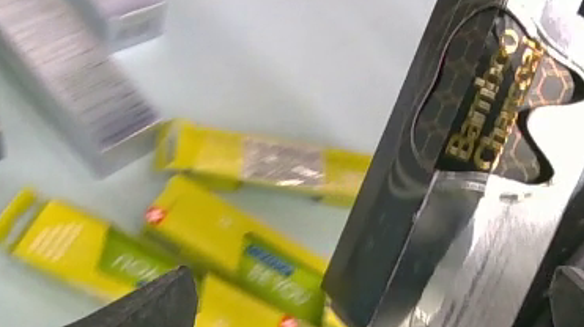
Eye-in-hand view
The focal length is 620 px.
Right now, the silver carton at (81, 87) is 0.293 meters from the gripper tips.
